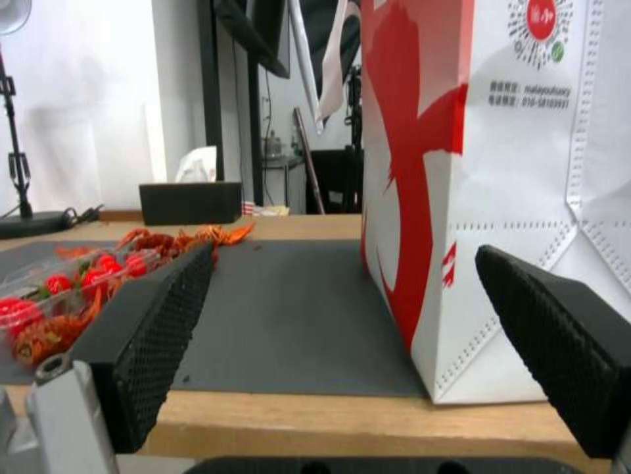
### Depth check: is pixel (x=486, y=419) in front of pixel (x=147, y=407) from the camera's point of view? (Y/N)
N.

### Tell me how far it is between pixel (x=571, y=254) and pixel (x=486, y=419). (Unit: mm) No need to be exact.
That's roughly 100 mm.

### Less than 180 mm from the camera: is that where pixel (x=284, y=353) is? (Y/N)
N.

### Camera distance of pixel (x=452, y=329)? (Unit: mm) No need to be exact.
It's roughly 209 mm from the lens.

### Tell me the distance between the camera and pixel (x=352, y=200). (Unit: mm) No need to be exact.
About 2303 mm from the camera.

